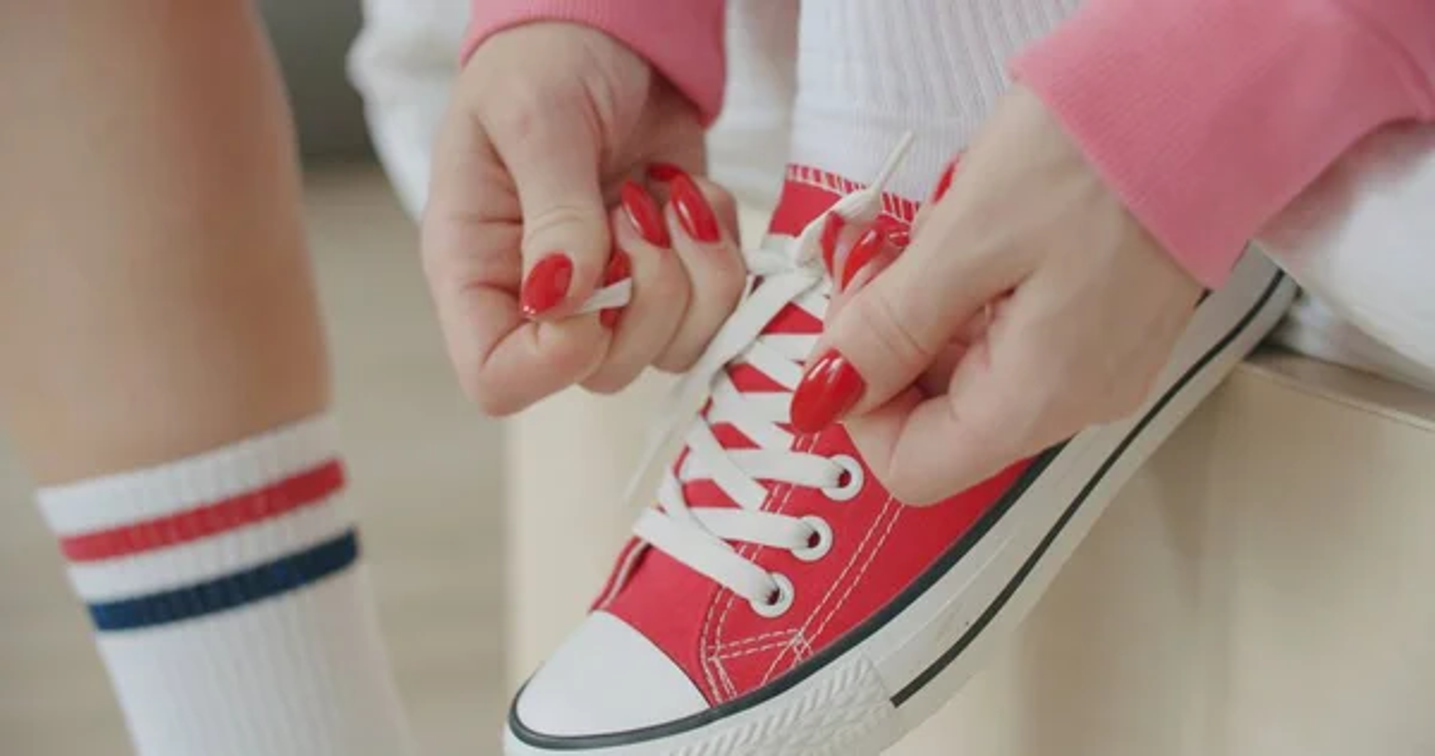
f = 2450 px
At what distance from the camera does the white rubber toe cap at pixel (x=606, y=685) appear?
72.5 cm.
